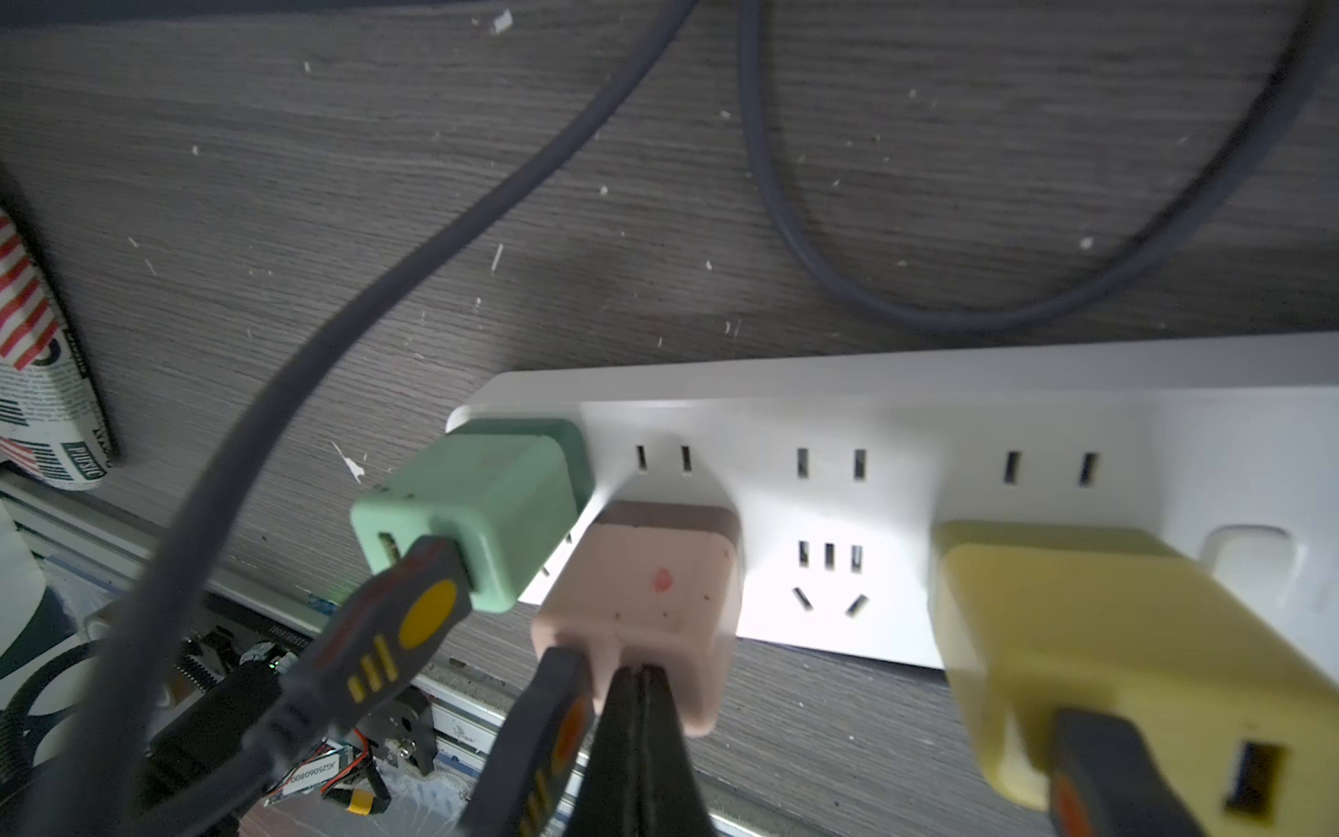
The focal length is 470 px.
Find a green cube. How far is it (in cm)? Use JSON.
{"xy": [472, 509], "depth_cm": 10.6}
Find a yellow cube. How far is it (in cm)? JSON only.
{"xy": [1088, 637], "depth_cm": 8.0}
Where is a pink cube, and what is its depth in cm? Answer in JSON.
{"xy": [651, 593], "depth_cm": 10.6}
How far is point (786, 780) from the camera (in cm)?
20.5
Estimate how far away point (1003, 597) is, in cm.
9.0
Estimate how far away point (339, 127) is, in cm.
14.6
